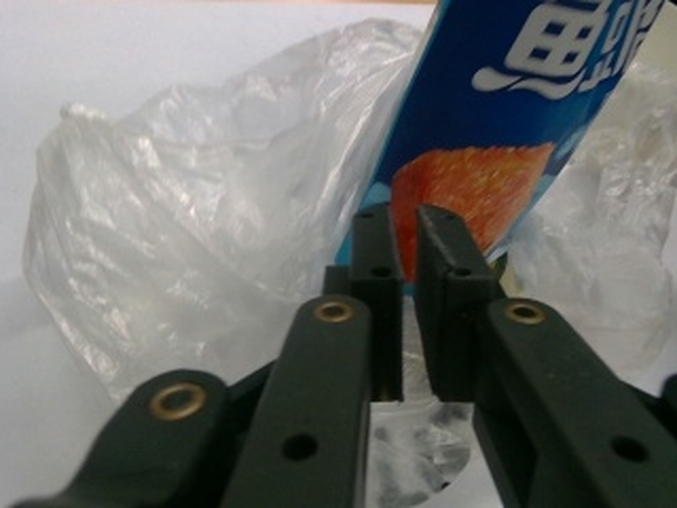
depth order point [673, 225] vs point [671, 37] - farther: Point [671, 37]
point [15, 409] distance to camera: 17.3 cm
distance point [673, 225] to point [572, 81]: 29.9 cm
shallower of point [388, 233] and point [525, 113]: Point [388, 233]
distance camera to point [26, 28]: 30.0 cm
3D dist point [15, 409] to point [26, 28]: 24.7 cm
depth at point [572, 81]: 14.7 cm
